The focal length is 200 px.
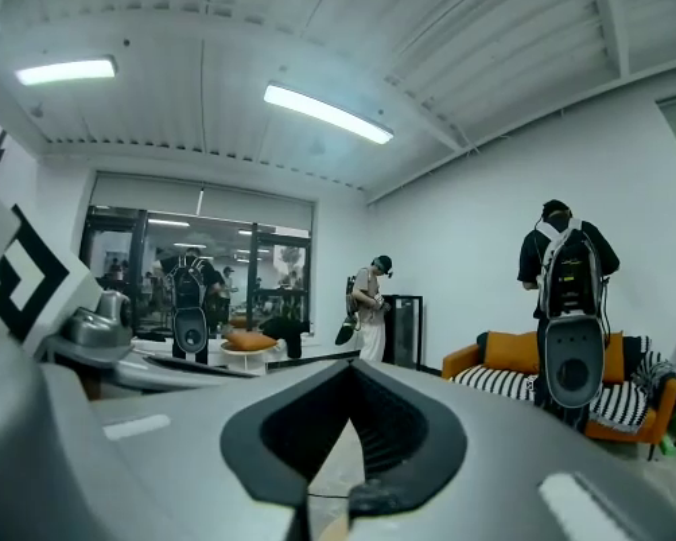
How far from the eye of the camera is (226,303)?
8.691 feet

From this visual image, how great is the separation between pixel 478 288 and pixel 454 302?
330 millimetres

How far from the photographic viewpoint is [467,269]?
1.923 metres

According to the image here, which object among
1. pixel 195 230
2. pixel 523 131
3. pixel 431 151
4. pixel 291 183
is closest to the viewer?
pixel 523 131

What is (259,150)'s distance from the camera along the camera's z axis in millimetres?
2322

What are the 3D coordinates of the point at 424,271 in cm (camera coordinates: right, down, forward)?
(110.3, 1.4, 244.6)

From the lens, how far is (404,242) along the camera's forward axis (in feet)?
9.109

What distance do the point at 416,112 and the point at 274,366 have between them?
333.9 centimetres

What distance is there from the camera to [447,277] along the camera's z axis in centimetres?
214.6

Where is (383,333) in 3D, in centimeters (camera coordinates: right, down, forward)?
(49.6, 70.2, 218.1)

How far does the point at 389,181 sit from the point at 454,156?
3.841ft

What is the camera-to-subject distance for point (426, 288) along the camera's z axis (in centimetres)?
241.6

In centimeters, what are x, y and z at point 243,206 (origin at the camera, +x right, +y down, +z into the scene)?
(-140.3, -92.6, 278.0)

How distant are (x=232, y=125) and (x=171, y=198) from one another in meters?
1.341

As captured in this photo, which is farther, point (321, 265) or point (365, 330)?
point (321, 265)

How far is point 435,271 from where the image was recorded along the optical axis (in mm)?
2298

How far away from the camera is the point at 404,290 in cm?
274.6

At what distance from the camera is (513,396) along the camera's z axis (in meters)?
0.934

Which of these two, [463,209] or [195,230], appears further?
[195,230]

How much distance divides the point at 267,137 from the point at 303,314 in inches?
97.88

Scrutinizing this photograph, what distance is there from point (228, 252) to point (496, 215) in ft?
10.867

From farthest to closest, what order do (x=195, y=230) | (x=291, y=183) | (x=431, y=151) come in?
(x=291, y=183), (x=195, y=230), (x=431, y=151)
